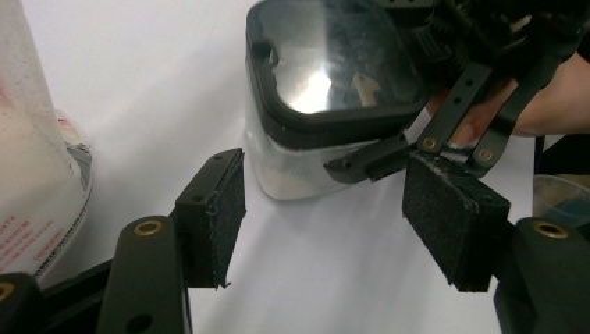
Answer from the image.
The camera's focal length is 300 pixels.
Prompt: hey which is further back, the spot at pixel (x=256, y=235) or the black-rimmed lid at (x=334, y=68)
A. the black-rimmed lid at (x=334, y=68)
B. the spot at pixel (x=256, y=235)
Response: B. the spot at pixel (x=256, y=235)

Prompt: For this image, determine the depth of the spot at pixel (x=294, y=71).
A. 13 cm
B. 27 cm
Response: A. 13 cm

Prompt: camera to the spot at pixel (x=92, y=128) distance pls
A. 5 cm
B. 33 cm
C. 10 cm
D. 18 cm
Response: D. 18 cm

